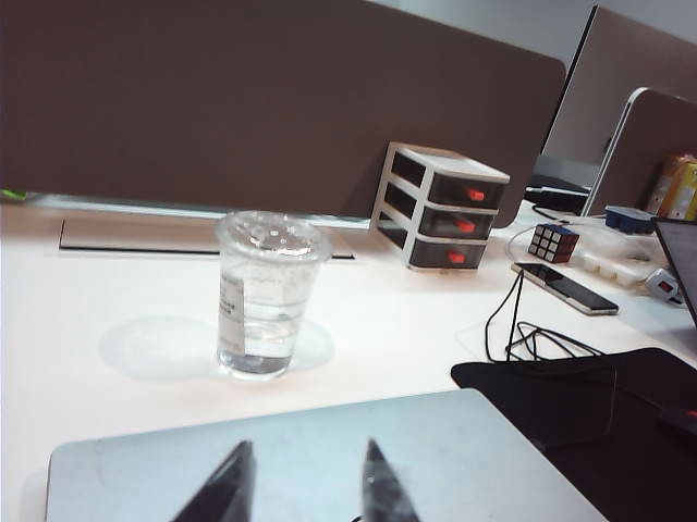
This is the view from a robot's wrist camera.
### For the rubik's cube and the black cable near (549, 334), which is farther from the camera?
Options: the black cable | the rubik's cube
the rubik's cube

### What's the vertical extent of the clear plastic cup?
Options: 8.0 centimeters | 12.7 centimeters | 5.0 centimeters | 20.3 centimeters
12.7 centimeters

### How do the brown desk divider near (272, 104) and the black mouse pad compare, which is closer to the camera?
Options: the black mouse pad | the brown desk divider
the black mouse pad

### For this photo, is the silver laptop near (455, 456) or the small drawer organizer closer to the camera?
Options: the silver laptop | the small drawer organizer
the silver laptop

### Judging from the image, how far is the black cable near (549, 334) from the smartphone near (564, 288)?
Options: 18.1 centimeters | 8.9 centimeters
18.1 centimeters

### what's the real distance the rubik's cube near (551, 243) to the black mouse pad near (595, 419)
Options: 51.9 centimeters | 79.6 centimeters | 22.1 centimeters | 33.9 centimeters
51.9 centimeters

